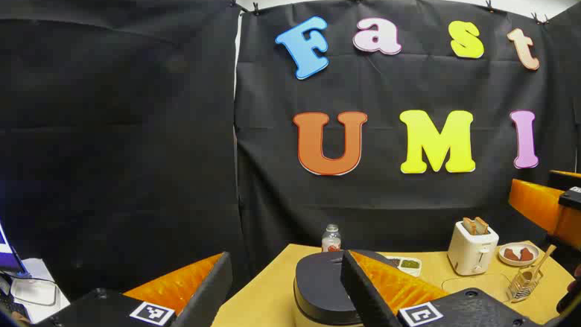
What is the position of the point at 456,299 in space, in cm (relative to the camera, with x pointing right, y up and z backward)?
(6.6, -6.4, -6.3)

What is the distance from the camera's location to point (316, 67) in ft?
3.206

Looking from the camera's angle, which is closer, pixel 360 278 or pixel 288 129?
pixel 360 278

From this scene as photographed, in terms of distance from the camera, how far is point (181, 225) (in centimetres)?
81.1

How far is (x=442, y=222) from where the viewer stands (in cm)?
81.1

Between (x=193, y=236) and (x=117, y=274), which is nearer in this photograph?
(x=117, y=274)

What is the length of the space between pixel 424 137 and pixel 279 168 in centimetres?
64.0

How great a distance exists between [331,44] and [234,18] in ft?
1.697

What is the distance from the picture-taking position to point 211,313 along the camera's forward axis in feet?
0.319

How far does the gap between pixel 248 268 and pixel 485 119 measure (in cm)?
138.6

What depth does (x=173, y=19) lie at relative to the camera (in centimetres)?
67.8

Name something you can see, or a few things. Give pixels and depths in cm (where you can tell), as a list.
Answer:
- toaster (471, 246): 50.7 cm
- rice cooker (327, 307): 28.4 cm
- wooden spoon (541, 261)
- chopstick holder (524, 284)

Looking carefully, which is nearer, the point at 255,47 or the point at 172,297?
the point at 172,297

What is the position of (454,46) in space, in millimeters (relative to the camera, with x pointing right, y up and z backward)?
(744, 592, -756)

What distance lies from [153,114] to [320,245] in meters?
0.884

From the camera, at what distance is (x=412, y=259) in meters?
0.705

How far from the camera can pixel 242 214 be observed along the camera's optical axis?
1.075 metres

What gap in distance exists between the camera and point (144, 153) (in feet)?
2.248
